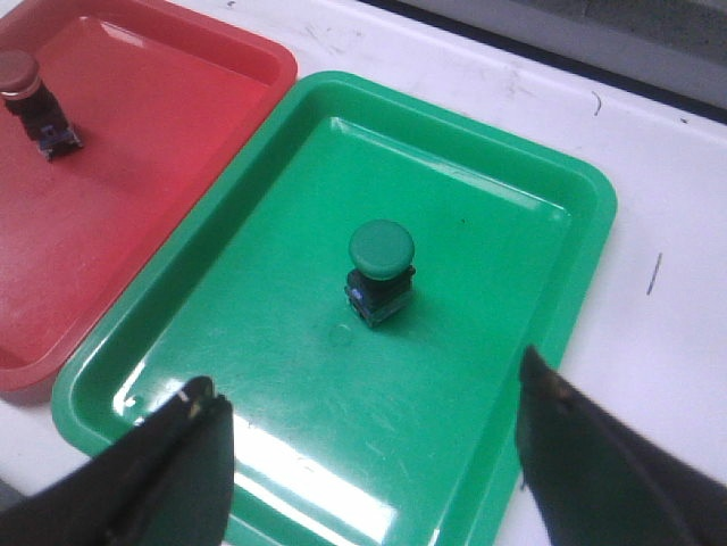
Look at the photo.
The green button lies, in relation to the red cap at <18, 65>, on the right side of it in the image.
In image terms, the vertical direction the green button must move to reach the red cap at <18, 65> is up.
